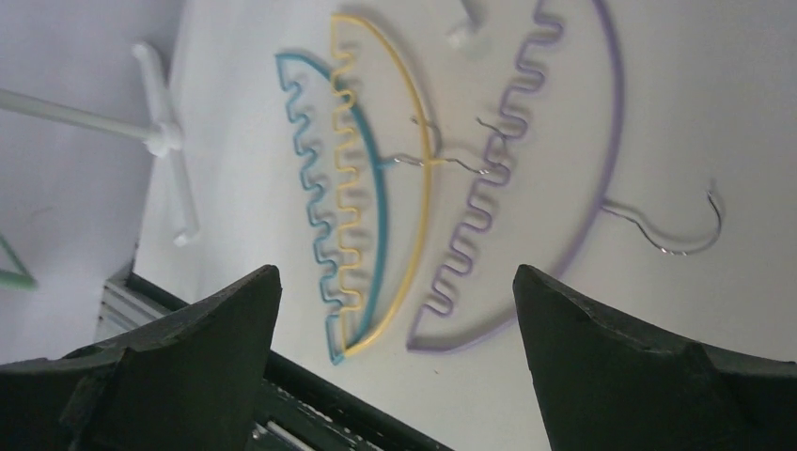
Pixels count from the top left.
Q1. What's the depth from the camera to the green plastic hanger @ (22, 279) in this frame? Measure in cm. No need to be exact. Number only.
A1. 64

